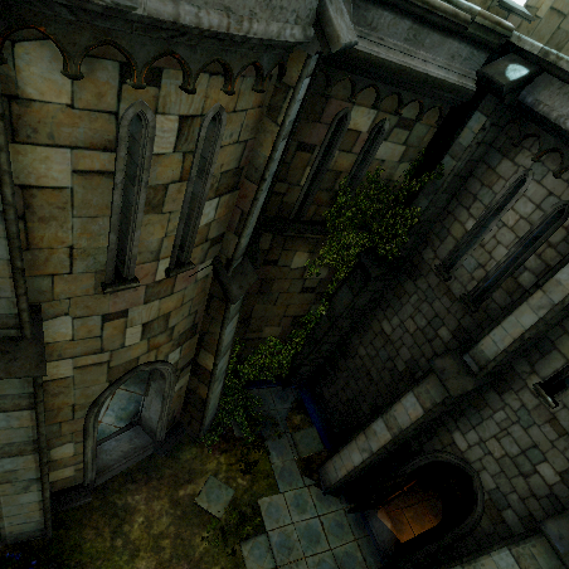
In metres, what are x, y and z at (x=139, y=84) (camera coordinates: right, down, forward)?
(-1.40, -1.89, 3.93)

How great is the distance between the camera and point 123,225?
17.4ft

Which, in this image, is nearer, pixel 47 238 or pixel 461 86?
pixel 47 238

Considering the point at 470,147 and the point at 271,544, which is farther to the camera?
the point at 271,544

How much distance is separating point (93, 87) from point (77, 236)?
1761 millimetres

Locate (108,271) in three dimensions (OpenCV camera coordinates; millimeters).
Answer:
(-2395, -165, 5389)

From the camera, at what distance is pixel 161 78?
414 centimetres

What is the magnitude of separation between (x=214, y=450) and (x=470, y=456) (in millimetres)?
6347

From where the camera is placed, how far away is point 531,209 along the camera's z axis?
25.4 feet

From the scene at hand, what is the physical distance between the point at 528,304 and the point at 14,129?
785cm

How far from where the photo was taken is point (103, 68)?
377cm

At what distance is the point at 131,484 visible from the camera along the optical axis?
9651 mm

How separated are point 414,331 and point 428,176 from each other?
359 cm

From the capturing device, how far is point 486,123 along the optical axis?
8.06 metres

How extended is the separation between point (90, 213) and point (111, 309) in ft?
5.83

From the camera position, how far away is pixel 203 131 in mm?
4900

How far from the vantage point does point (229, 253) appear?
7283 mm

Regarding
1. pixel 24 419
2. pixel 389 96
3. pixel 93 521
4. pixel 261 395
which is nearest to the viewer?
pixel 24 419

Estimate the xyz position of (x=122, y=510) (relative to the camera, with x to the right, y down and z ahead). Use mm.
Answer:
(-3873, 5404, 9116)

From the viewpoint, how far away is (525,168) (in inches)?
310

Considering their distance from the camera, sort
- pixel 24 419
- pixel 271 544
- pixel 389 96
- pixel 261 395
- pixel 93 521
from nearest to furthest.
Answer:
pixel 24 419, pixel 389 96, pixel 93 521, pixel 271 544, pixel 261 395

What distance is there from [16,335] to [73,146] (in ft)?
8.68
